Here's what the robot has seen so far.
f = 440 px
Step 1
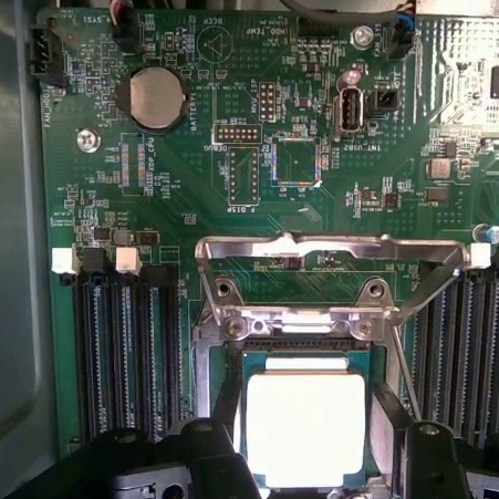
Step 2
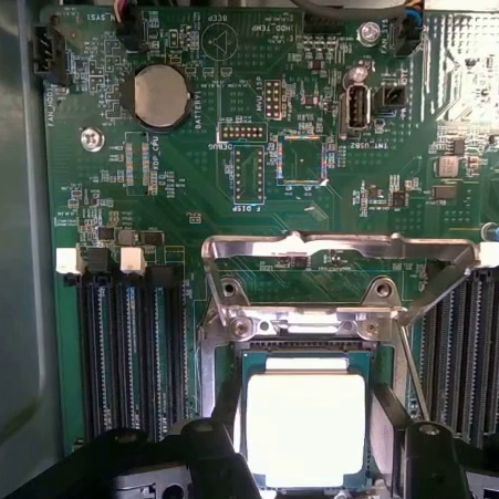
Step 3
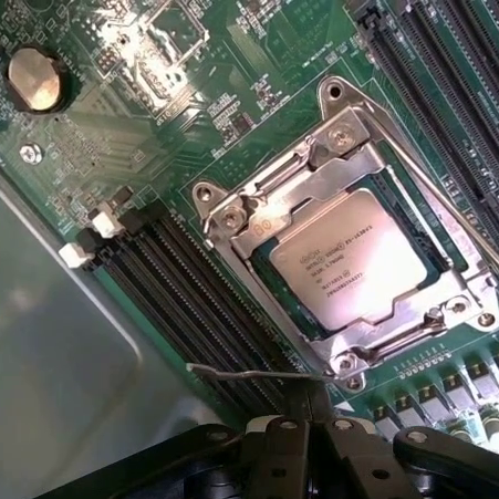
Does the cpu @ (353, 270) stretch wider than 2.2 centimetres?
Yes

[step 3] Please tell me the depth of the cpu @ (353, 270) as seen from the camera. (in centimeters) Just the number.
14.7

